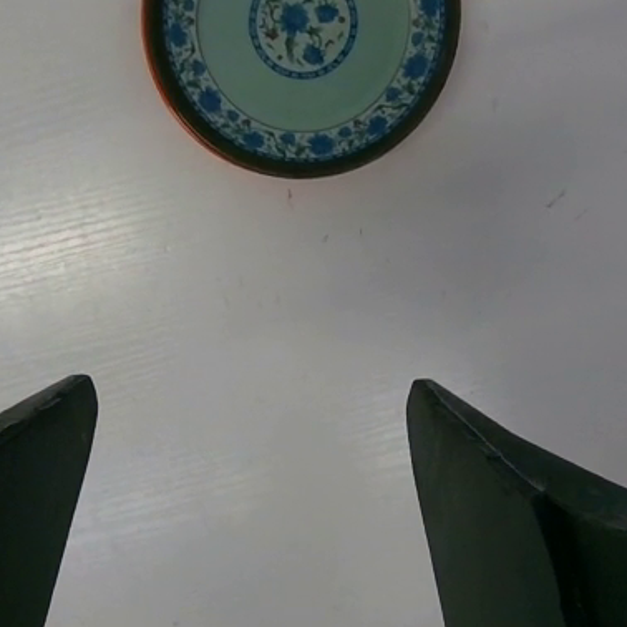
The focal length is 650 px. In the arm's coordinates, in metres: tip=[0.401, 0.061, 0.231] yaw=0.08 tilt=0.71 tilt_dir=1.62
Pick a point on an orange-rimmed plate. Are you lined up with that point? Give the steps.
Orange-rimmed plate: pixel (301, 38)
Where the gripper would land if it went straight down: (255, 283)
Gap right in the image ~ 0.023 m
Gap up in the image ~ 0.126 m
Image right, in the arm's axes = (cos(yaw), sin(yaw)) = (cos(0.08), sin(0.08)) = (0.997, 0.080)
Image up, in the arm's axes = (-sin(yaw), cos(yaw)) = (-0.080, 0.997)
Move = gap right * image right + gap up * image up = 0.023 * (0.997, 0.080) + 0.126 * (-0.080, 0.997) = (0.013, 0.127) m
Target = tip + move = (0.401, 0.061) + (0.013, 0.127) = (0.414, 0.188) m
Length of the move = sqrt(0.013**2 + 0.127**2) = 0.128 m
Lined up (within 0.02 m)? 0.128 >= 0.02, so no
